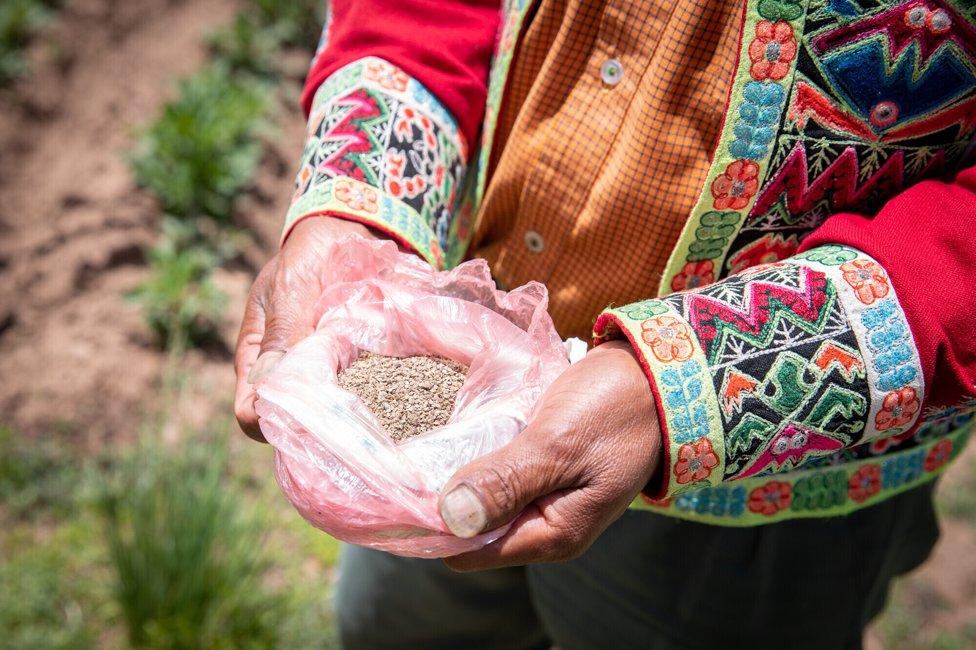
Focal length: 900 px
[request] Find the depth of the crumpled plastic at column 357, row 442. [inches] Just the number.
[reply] 19.0
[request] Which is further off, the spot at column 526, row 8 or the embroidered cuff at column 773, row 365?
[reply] spot at column 526, row 8
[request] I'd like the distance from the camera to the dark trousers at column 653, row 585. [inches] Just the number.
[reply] 23.9
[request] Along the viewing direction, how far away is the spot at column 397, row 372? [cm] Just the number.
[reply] 54.8
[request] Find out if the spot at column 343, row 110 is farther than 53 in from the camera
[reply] No
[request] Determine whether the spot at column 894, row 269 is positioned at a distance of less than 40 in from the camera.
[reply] Yes
